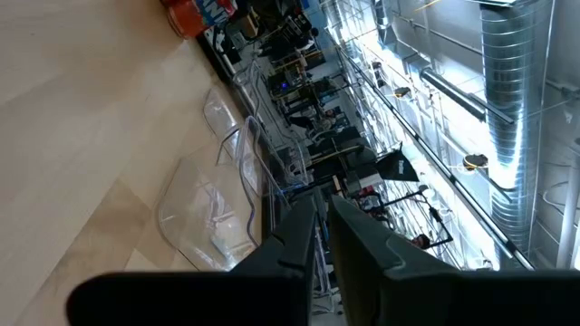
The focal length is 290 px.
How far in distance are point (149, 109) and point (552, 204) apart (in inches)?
146.65

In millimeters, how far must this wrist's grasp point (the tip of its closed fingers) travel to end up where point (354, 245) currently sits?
32

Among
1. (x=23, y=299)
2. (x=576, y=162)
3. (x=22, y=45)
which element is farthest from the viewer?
(x=576, y=162)

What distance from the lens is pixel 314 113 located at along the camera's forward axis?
13.359 feet

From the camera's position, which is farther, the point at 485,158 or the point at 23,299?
the point at 485,158

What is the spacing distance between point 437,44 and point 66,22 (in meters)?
4.219

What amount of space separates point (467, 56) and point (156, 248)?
3931mm

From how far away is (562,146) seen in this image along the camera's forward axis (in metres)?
2.558

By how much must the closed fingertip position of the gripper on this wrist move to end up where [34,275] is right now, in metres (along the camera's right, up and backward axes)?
(-0.164, -0.050, -0.068)

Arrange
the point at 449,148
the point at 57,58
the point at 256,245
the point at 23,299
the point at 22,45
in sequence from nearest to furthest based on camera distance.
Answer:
the point at 23,299
the point at 22,45
the point at 57,58
the point at 256,245
the point at 449,148

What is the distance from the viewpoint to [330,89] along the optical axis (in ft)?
13.514

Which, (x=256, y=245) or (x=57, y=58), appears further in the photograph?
(x=256, y=245)

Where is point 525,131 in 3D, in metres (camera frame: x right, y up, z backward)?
(2.141, 0.282, -2.617)

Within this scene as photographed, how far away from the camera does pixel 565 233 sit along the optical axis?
2.700 m

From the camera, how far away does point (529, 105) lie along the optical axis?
252.0cm

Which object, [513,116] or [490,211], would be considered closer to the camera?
[513,116]

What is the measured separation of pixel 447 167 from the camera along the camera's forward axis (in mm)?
3901

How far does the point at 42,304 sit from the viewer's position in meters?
0.174

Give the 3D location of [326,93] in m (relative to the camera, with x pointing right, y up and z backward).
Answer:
(0.558, 0.974, -4.131)

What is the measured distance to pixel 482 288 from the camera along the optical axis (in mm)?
37

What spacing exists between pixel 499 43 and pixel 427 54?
5.381ft

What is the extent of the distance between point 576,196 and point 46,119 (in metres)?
3.486

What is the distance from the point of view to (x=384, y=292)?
62 millimetres

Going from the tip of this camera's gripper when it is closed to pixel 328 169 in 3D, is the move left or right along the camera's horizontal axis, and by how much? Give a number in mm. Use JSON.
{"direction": "right", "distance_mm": 461}

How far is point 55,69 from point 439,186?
4.513m

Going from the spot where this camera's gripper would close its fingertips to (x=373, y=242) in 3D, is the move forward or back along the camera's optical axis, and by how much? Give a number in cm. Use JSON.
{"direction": "back", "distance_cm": 3.7}

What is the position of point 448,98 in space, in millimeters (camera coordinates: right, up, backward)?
(1992, 803, -3614)
